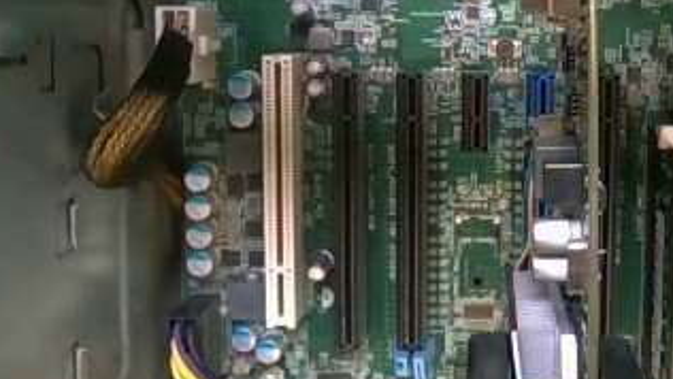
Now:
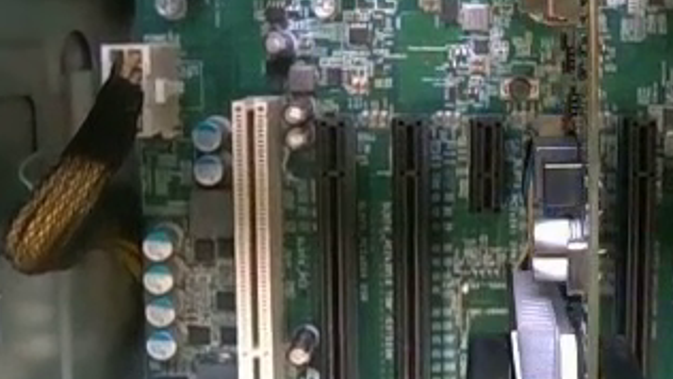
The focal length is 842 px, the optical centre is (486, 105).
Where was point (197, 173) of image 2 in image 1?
[231, 117]
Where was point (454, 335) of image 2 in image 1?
[448, 259]
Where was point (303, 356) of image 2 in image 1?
[320, 274]
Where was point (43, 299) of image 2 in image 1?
[105, 222]
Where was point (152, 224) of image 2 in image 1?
[191, 162]
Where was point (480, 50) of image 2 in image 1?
[471, 15]
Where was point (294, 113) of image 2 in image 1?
[314, 66]
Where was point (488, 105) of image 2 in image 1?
[478, 62]
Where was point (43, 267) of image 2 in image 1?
[115, 181]
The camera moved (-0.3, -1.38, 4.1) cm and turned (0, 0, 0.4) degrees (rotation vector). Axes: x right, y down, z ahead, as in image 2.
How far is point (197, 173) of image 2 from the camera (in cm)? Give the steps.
In image 1: (231, 117)
Lens distortion: small
With the camera's turn undone = (231, 117) rotated by (0, 0, -0.4) degrees = (231, 119)
Parallax in y = 119 - 173 = -54 px
Pixels from centre = 119 - 105 = 14 px
Depth = (focal length * move down - pixels from centre * move ahead) / parallax = (842 * (-1.38) - 14 * 4.1) / (-54) = (-1161.96 - 57.4) / (-54) = -1219.36 / (-54) = 22.6 cm
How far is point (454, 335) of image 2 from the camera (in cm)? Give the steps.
In image 1: (448, 259)
Lens distortion: small
With the camera's turn undone = (448, 259) rotated by (0, 0, -0.4) degrees = (449, 259)
Parallax in y = 259 - 335 = -76 px
Pixels from centre = 259 - 105 = 154 px
Depth = (focal length * move down - pixels from centre * move ahead) / parallax = (842 * (-1.38) - 154 * 4.1) / (-76) = (-1161.96 - 631.4) / (-76) = -1793.36 / (-76) = 23.6 cm
